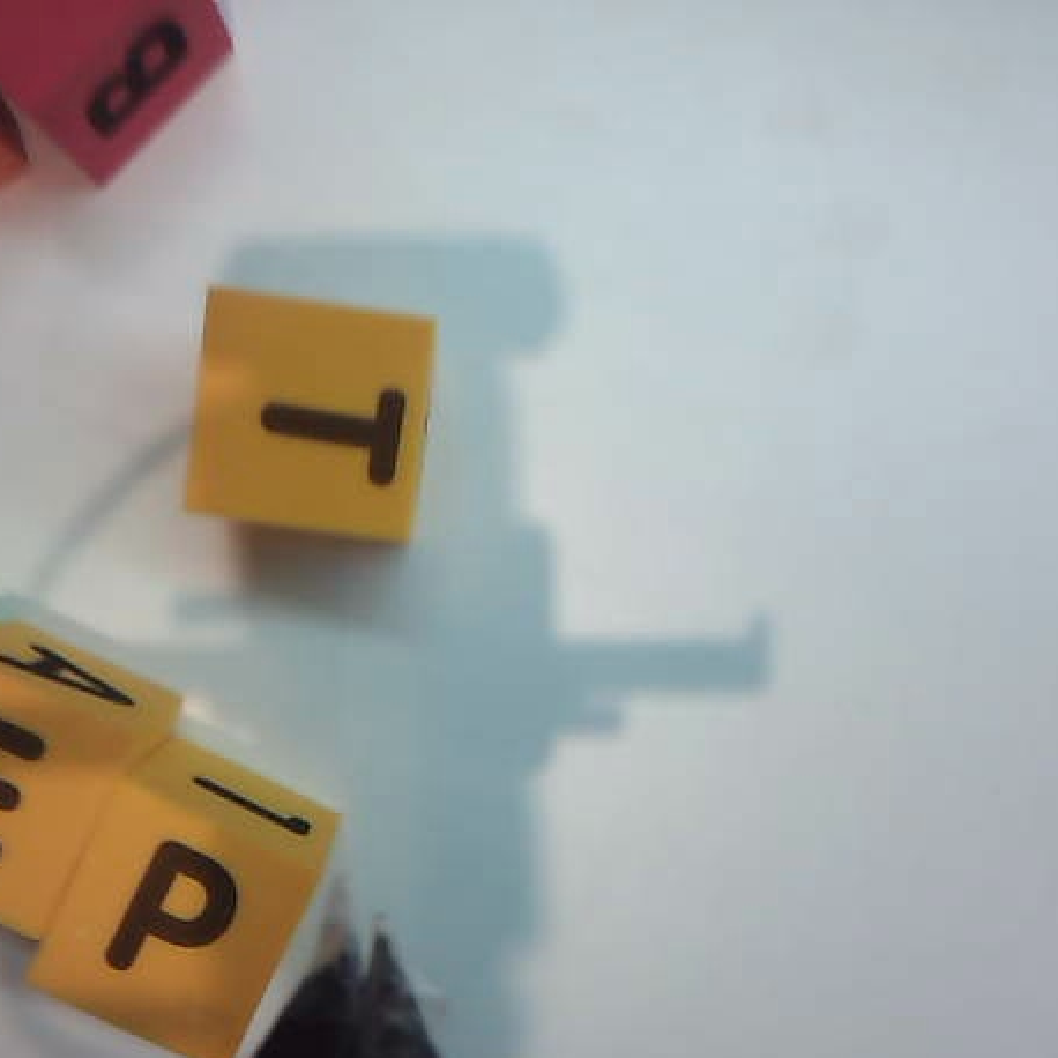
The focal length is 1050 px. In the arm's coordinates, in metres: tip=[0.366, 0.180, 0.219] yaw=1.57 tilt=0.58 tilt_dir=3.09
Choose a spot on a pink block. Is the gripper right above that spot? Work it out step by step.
Pink block: at (100, 75)
Going straight down, the gripper lands at: (412, 706)
Gap right in the image ≈ -0.071 m
Gap up in the image ≈ 0.146 m
Image right, in the arm's axes = (cos(yaw), sin(yaw)) = (cos(1.57), sin(1.57)) = (0.001, 1.000)
Image up, in the arm's axes = (-sin(yaw), cos(yaw)) = (-1.000, 0.001)
Move = gap right · image right + gap up · image up = -0.071 · (0.001, 1.000) + 0.146 · (-1.000, 0.001) = (-0.146, -0.071) m
Goal = tip + move = (0.366, 0.180) + (-0.146, -0.071) = (0.220, 0.109) m
Distance to move = √((-0.146)² + (-0.071)²) = 0.162 m
Lined up (within 0.02 m)? 0.162 ≥ 0.02, so no
